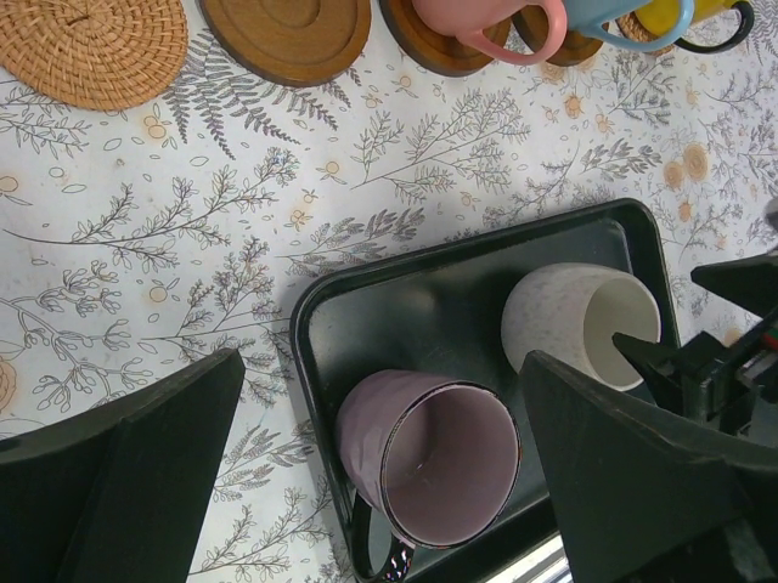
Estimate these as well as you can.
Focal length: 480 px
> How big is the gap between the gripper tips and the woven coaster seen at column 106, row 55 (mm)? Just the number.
238
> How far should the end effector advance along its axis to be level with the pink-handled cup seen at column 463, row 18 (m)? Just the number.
0.261
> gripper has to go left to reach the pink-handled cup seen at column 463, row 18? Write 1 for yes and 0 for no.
0
